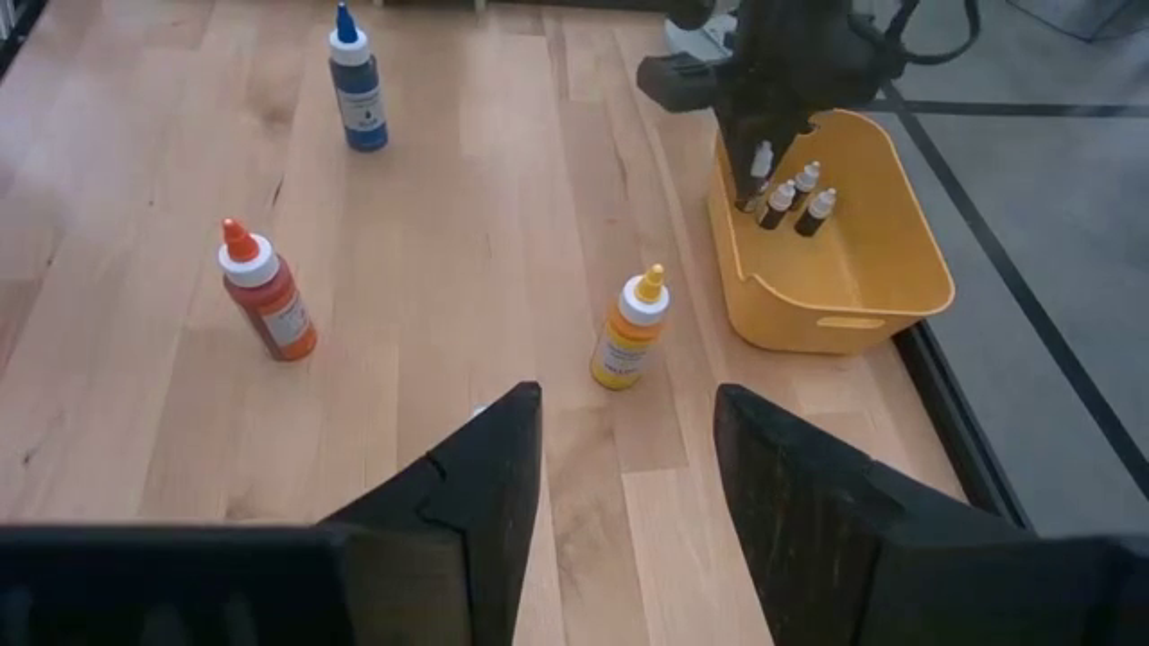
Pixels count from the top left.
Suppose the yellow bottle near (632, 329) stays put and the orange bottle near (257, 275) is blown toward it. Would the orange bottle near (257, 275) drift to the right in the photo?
yes
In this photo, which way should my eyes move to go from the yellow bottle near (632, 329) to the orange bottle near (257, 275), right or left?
left
